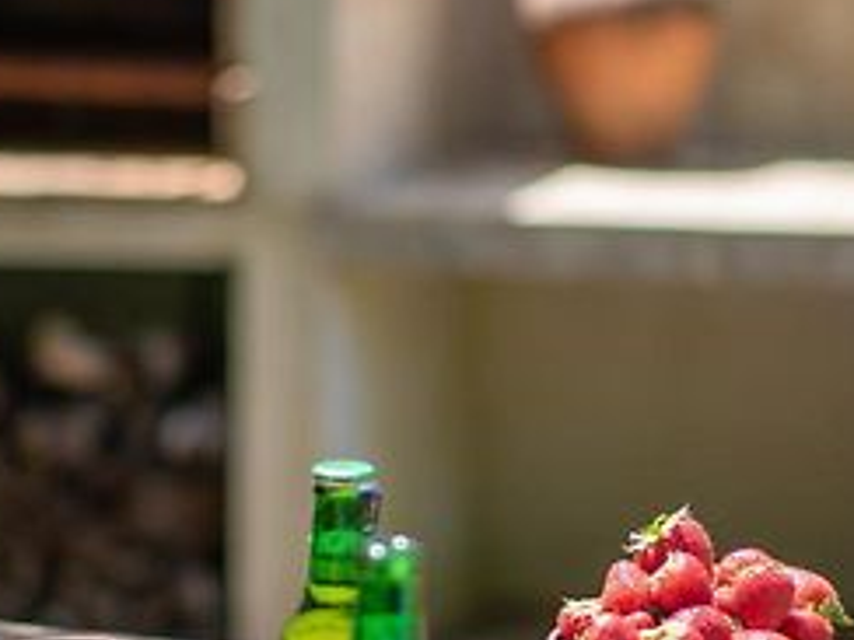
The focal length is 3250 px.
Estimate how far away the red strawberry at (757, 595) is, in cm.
202.5
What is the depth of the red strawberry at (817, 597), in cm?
206.4
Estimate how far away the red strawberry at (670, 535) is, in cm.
206.1
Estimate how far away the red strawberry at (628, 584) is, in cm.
203.5
